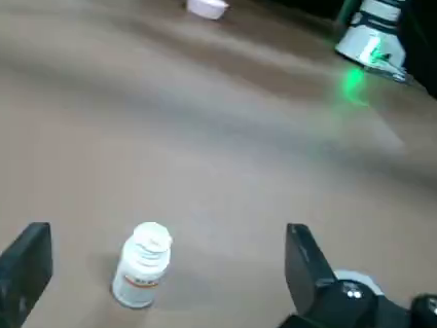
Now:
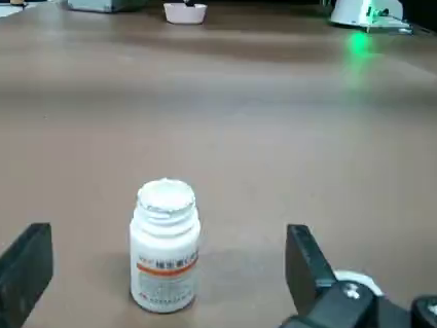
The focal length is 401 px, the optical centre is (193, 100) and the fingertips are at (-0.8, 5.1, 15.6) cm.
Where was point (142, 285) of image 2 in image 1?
[121, 288]
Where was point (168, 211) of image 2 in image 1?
[150, 250]
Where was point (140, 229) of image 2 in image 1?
[129, 254]
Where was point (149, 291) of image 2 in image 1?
[125, 293]
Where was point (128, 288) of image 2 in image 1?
[110, 284]
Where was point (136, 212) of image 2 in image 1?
[128, 241]
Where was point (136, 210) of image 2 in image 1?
[129, 239]
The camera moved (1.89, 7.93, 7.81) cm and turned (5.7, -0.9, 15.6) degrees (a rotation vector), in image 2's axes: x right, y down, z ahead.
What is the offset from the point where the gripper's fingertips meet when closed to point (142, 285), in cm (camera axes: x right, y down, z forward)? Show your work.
Match in image 1: (121, 288)
Lens distortion: small
Corrected for the turn = (121, 288) rotated by (-5.7, 0.9, -15.6) degrees = (185, 351)
Parallax in y = 351 - 285 = 66 px
Pixels from centre = 351 - 100 = 251 px
Depth = (focal length * move down - pixels from centre * move ahead) / parallax = (401 * 7.93 - 251 * 7.81) / 66 = (3179.93 - 1960.31) / 66 = 1219.62 / 66 = 18.5 cm
Right of the camera = (x - centre x) * depth / focal length = (142 - 193) * 18.5 / 401 = -2.4 cm
Down from the camera = (y - centre y) * depth / focal length = (285 - 100) * 18.5 / 401 = 8.5 cm
Offset = (right, down, depth) - fingertips = (-2.4, 8.5, 18.5) - (-0.8, 5.1, 15.6) = (-1.6, 3.4, 2.9) cm
Would closing now pinch that exact spot? no
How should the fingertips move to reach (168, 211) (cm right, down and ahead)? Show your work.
Match in image 1: (150, 250)
Lens distortion: small
Corrected for the turn = (150, 250) rotated by (-5.7, 0.9, -15.6) degrees = (204, 302)
Parallax in y = 302 - 211 = 91 px
Pixels from centre = 302 - 100 = 202 px
Depth = (focal length * move down - pixels from centre * move ahead) / parallax = (401 * 7.93 - 202 * 7.81) / 91 = (3179.93 - 1577.62) / 91 = 1602.31 / 91 = 17.6 cm
Right of the camera = (x - centre x) * depth / focal length = (168 - 193) * 17.6 / 401 = -1.1 cm
Down from the camera = (y - centre y) * depth / focal length = (211 - 100) * 17.6 / 401 = 4.9 cm
Offset = (right, down, depth) - fingertips = (-1.1, 4.9, 17.6) - (-0.8, 5.1, 15.6) = (-0.3, -0.2, 2.0) cm
Would closing now pinch that exact spot? no
